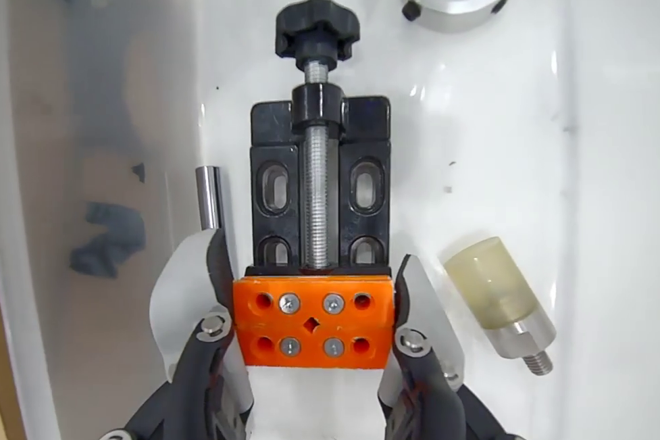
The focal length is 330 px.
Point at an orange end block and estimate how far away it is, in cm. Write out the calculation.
Position in the image: (363, 326)
Opposite edges: (313, 276), (313, 367)
Size in the image = 367 - 276 = 91 px
True size ≈ 3.1 cm
Depth = focal length × true size / size in the image = 330 × 3.1 / 91 = 11.2 cm
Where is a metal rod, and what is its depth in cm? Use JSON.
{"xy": [209, 197], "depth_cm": 16.3}
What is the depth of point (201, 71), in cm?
16.5
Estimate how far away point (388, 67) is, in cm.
14.6
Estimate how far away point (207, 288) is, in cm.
9.5
